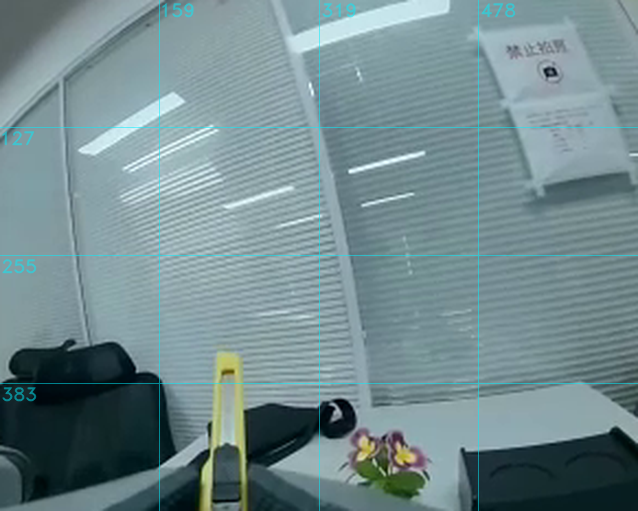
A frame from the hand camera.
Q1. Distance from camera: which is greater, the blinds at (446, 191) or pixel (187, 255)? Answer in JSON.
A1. {"estimate": "pixel (187, 255)"}

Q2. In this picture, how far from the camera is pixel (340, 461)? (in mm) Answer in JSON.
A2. {"estimate_mm": 579}

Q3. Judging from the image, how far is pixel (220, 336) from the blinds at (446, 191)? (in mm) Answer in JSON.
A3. {"estimate_mm": 767}

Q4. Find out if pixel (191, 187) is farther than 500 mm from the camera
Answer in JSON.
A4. {"estimate": true}

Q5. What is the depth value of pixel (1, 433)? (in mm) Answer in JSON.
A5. {"estimate_mm": 731}

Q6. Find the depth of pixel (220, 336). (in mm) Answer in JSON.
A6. {"estimate_mm": 983}

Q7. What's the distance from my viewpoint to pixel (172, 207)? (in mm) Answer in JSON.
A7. {"estimate_mm": 1053}

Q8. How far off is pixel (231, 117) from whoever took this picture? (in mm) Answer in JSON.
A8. {"estimate_mm": 1030}

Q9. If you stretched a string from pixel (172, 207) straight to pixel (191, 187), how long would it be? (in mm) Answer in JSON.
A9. {"estimate_mm": 99}

